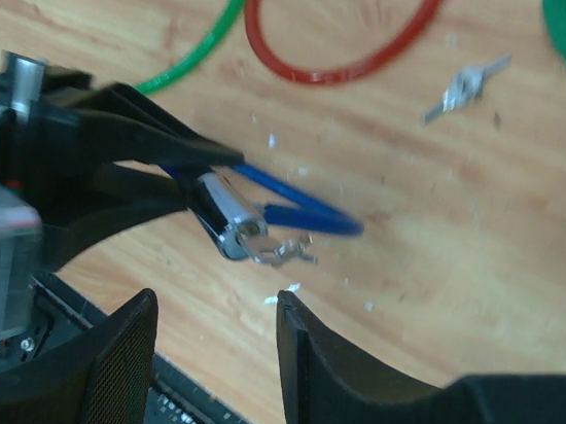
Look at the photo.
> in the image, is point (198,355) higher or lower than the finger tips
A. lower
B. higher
A
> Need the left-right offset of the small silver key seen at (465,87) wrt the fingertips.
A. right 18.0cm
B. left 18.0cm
A
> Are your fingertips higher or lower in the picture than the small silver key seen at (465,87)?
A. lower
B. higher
A
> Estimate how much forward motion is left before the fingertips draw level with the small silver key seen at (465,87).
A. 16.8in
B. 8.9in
B
